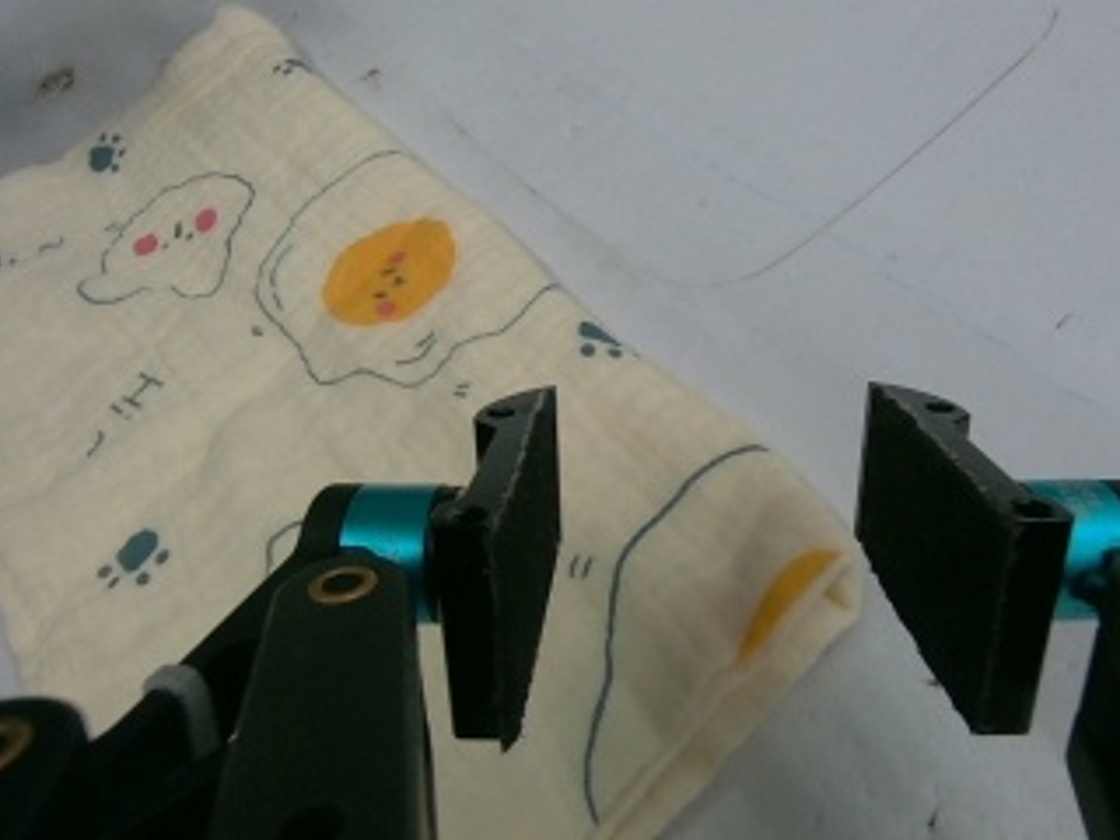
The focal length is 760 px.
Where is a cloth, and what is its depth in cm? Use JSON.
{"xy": [218, 313], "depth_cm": 21.4}
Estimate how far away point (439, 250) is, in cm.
20.2
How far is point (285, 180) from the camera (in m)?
0.237
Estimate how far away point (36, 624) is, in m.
0.174
